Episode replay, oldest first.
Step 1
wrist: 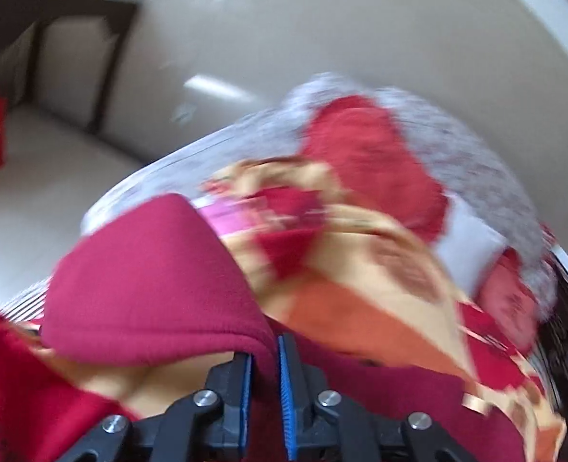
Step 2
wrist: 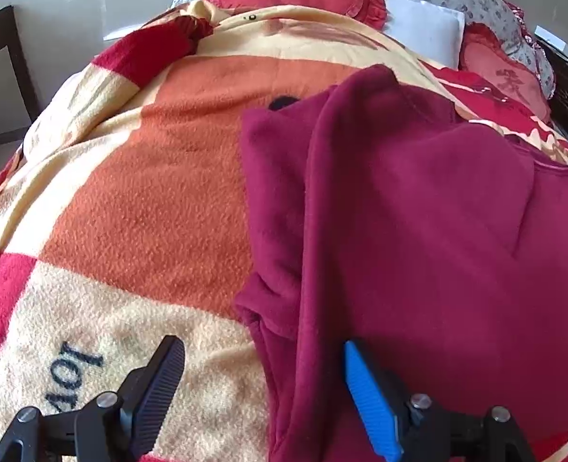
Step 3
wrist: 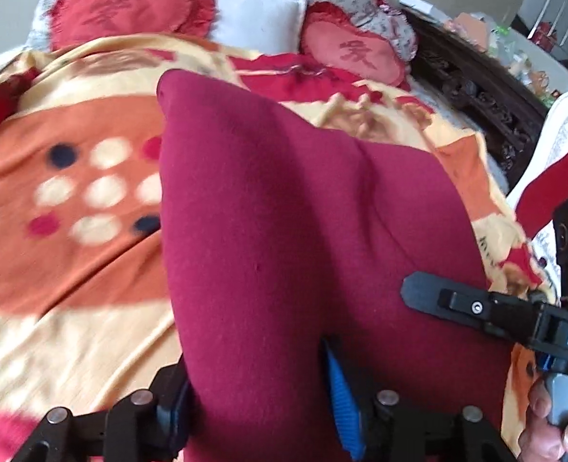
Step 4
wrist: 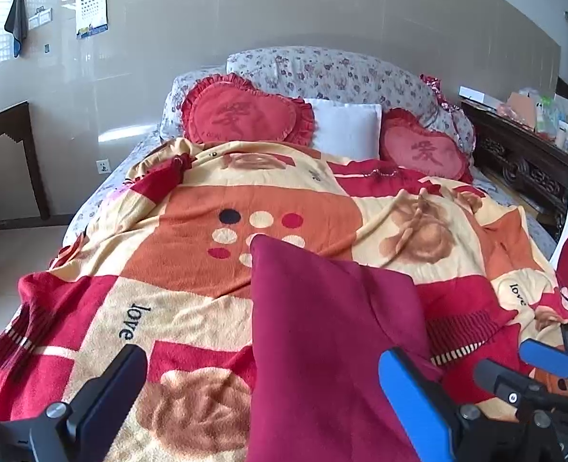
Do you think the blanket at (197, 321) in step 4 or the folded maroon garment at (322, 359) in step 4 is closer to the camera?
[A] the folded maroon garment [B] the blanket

A

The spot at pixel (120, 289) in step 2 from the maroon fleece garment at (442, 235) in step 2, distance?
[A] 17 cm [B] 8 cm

A

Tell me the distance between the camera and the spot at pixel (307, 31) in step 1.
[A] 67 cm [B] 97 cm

B

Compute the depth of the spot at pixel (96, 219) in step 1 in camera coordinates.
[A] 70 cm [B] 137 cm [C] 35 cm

C

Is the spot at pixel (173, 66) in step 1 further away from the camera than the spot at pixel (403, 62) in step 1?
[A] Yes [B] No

A

